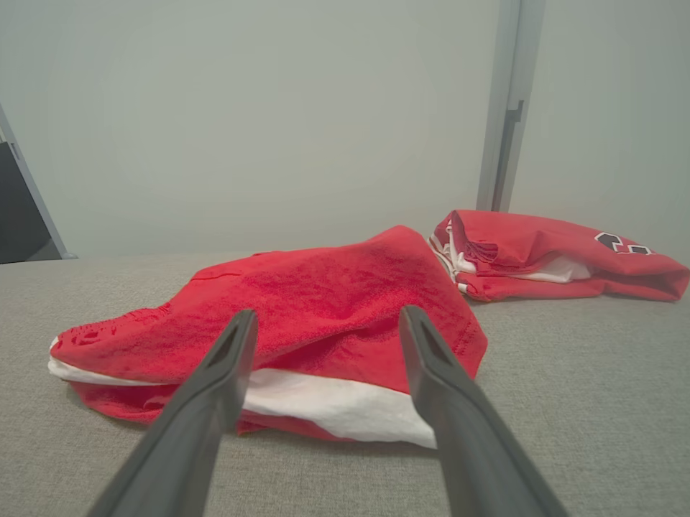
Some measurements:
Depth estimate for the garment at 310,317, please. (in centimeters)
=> Approx. 19.5 cm.
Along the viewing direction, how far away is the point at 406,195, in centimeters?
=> Approx. 73.5 cm.
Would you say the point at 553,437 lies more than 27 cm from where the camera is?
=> No.
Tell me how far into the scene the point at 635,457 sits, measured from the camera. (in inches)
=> Approx. 7.5 in.
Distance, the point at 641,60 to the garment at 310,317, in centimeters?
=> Approx. 74.9 cm.
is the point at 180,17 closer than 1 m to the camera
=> Yes.
